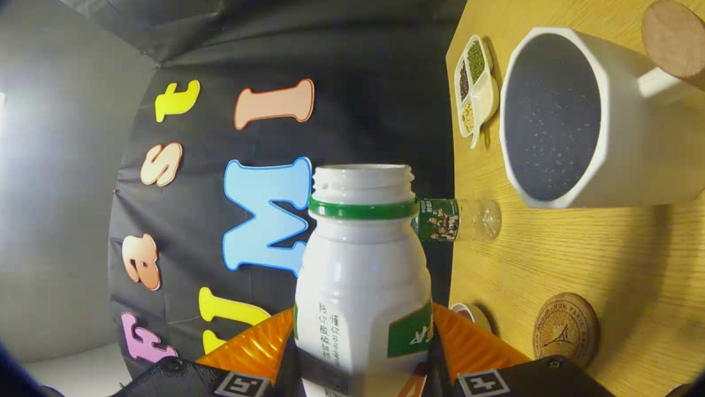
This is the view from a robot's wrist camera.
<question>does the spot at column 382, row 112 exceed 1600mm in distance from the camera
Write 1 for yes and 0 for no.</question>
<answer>0</answer>
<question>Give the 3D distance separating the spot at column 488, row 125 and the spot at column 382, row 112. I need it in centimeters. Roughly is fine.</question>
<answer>41cm</answer>
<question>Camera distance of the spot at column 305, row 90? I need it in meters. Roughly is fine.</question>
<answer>0.82m</answer>
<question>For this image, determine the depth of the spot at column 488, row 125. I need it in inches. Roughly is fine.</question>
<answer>17in</answer>
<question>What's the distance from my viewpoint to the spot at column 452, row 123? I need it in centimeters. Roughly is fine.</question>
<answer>76cm</answer>
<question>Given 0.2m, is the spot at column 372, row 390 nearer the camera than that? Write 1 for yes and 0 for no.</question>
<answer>1</answer>
